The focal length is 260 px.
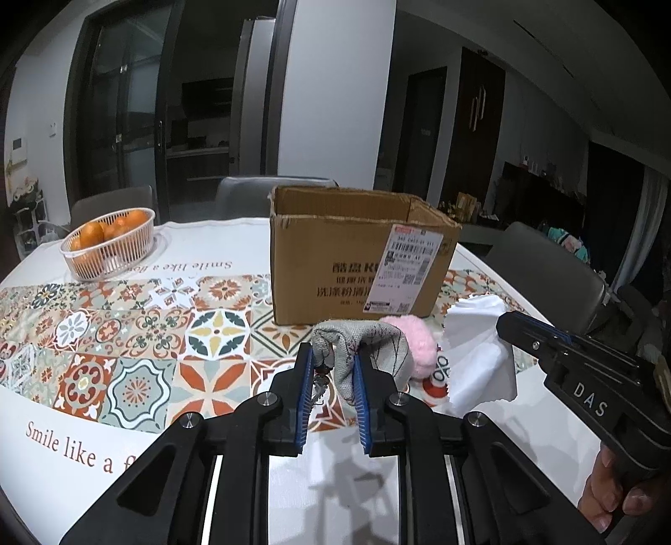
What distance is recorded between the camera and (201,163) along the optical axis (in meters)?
2.695

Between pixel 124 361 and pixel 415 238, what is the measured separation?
1.274ft

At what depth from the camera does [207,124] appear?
8.744ft

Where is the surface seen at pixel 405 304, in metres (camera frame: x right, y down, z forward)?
(0.100, 0.026, 0.346)

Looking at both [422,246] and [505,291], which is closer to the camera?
[422,246]

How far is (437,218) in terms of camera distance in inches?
13.49

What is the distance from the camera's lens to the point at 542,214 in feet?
7.960

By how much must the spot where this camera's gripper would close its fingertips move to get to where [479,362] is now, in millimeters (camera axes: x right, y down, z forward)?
(102, 18, 21)

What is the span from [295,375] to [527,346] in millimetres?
133

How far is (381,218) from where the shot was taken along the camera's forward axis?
16.43 inches

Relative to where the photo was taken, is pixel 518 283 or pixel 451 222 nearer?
pixel 451 222

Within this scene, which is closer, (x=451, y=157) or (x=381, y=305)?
(x=381, y=305)

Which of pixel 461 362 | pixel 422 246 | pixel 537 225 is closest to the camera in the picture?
pixel 461 362

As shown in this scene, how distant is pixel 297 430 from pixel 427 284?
30.5 centimetres

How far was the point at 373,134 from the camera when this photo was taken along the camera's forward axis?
1.310m

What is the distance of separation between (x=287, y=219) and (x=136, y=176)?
3.116m

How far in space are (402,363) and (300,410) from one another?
0.221 feet

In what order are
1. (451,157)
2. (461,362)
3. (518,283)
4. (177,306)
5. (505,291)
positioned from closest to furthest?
(461,362), (177,306), (505,291), (518,283), (451,157)

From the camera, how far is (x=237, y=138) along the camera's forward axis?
1363 millimetres

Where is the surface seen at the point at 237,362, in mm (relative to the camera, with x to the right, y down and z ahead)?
(-109, 88, 272)

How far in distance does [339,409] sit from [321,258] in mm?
160

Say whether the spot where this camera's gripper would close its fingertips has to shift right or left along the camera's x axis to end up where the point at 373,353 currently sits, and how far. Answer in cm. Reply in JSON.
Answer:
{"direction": "right", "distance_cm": 1.9}

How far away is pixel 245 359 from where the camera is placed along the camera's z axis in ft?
0.907

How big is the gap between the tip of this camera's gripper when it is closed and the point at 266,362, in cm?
17.3

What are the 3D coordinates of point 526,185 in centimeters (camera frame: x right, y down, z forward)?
(229.1, -118.7, 224.8)

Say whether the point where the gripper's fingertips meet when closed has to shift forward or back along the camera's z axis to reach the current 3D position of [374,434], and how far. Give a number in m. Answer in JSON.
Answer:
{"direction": "back", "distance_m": 0.068}

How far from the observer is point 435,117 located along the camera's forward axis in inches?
90.47
